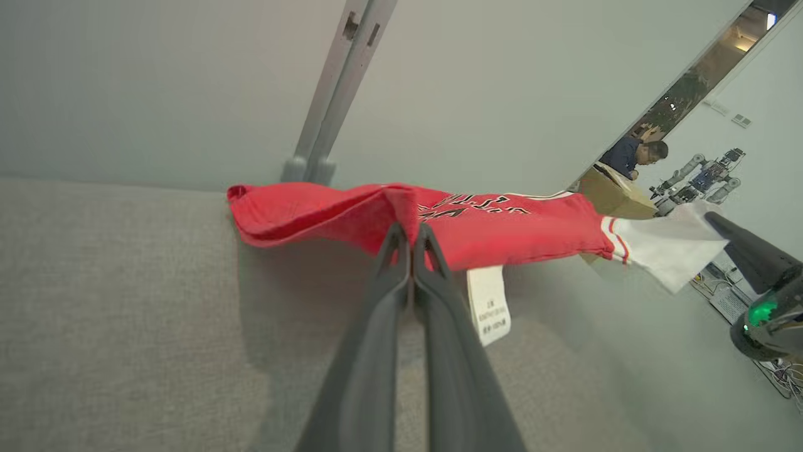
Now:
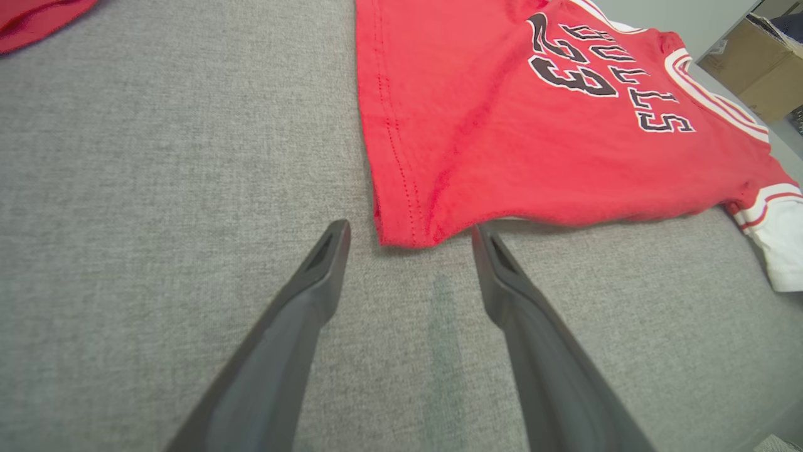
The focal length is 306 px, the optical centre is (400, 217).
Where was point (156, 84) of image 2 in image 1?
out of view
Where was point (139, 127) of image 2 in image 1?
out of view
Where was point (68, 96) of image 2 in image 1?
out of view
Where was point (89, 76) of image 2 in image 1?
out of view
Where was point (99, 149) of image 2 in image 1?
out of view
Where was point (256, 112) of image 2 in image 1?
out of view
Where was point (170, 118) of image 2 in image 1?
out of view
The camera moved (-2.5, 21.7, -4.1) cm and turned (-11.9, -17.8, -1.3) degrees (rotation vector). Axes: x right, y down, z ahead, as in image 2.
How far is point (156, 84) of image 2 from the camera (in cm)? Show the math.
In image 1: out of view, so can't triangulate
Depth ≈ 12.3 cm
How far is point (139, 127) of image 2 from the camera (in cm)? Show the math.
In image 1: out of view, so can't triangulate
Depth ≈ 11.2 cm
